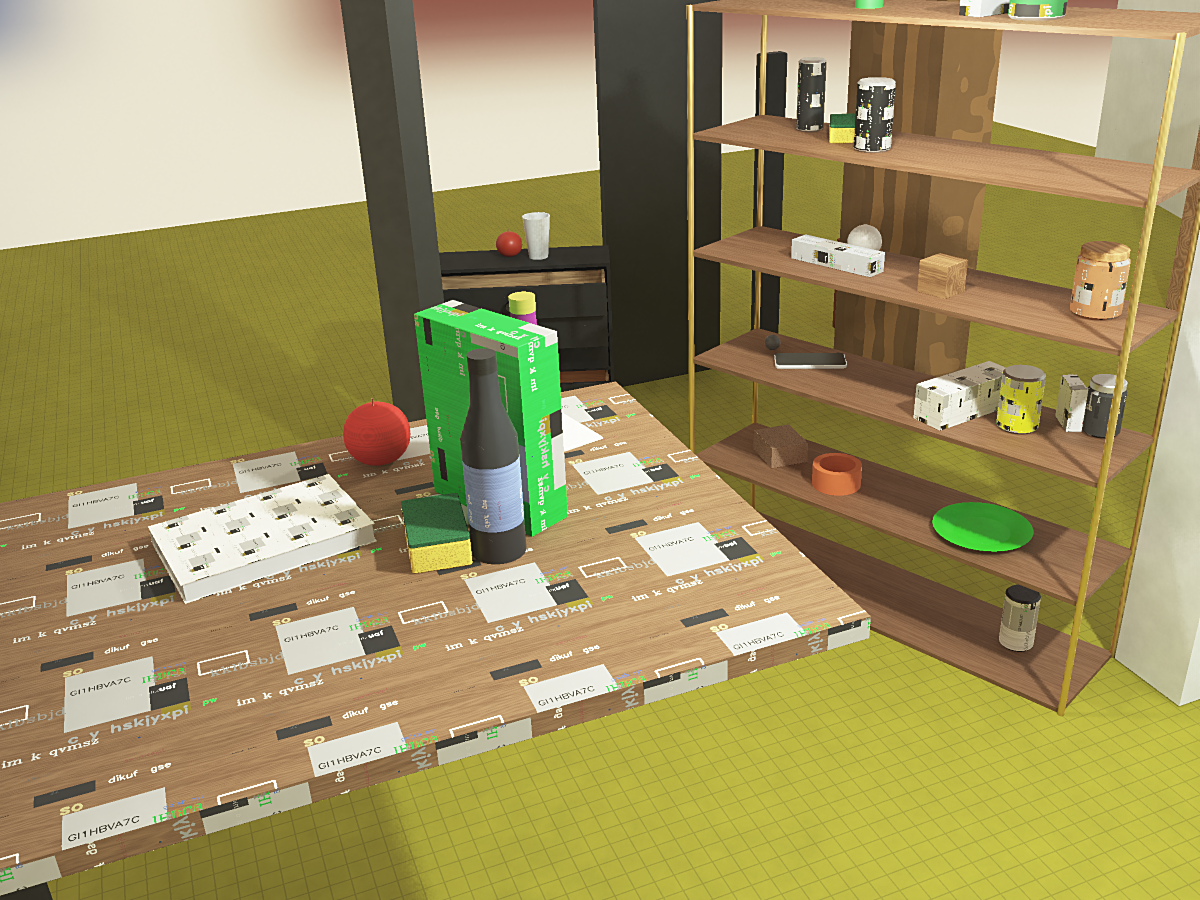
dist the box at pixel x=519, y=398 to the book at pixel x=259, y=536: 33 cm
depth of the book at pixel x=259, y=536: 127 cm
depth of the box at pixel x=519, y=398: 122 cm
